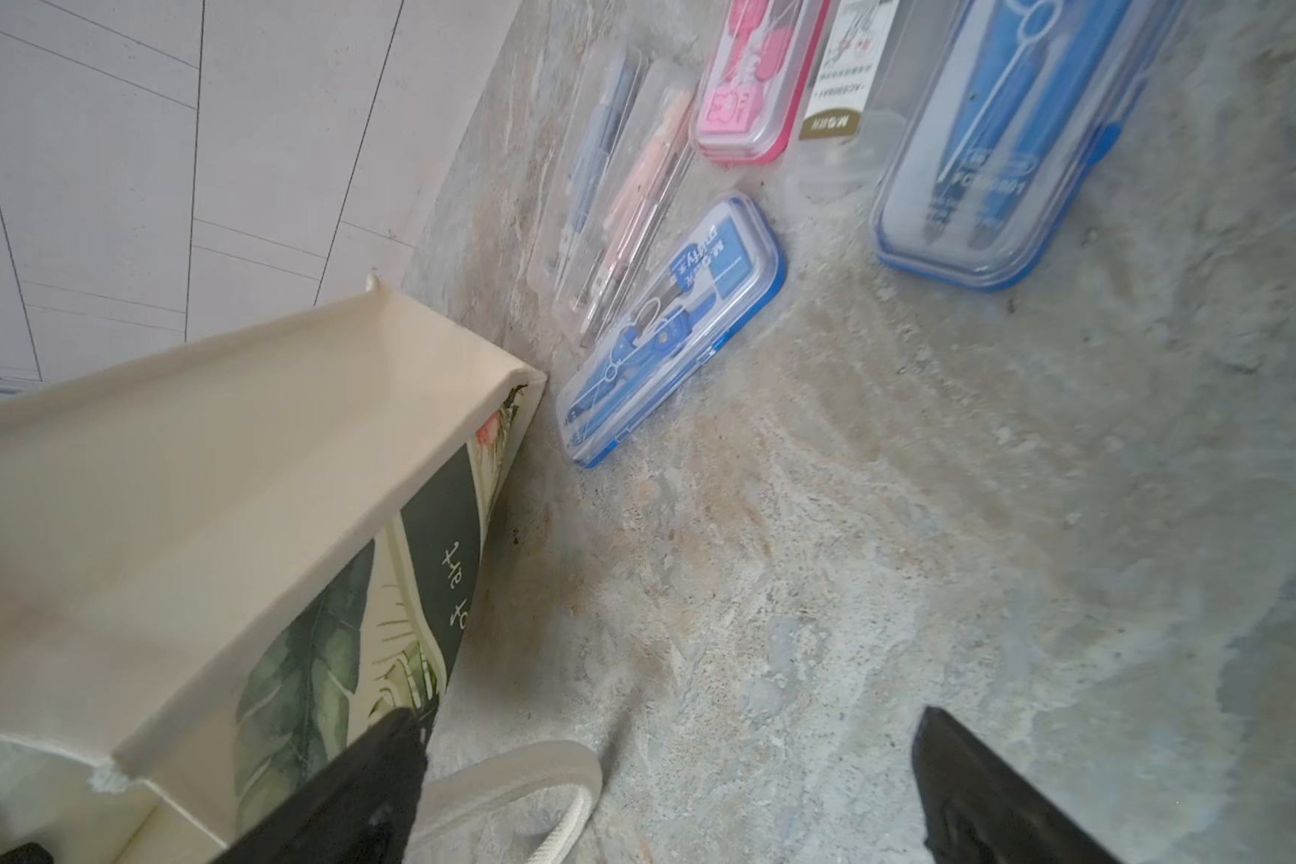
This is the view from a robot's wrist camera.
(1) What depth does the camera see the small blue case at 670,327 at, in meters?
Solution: The camera is 0.234 metres from the small blue case at 670,327.
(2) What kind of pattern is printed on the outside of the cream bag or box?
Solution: Green leaves and plants
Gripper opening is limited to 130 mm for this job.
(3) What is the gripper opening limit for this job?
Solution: 130 mm
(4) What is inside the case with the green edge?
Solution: No case has a green edge; they are blue or pink
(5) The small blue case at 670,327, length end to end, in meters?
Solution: 0.154 metres end to end.
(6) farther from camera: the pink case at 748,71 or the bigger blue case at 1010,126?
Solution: The pink case, I'd say.
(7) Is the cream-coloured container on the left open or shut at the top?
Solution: Open
